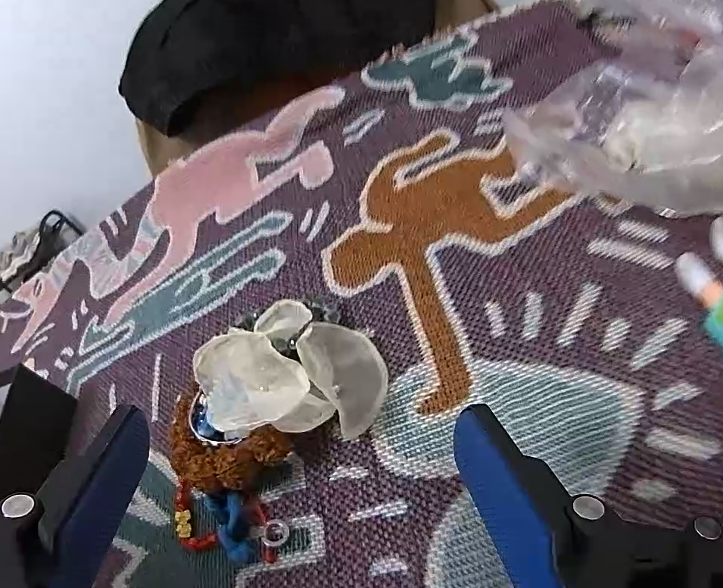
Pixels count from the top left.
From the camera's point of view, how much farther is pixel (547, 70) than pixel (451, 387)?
9.8 cm
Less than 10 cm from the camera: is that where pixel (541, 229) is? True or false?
false
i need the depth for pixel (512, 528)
7.6 cm
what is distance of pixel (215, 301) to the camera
30.8 cm
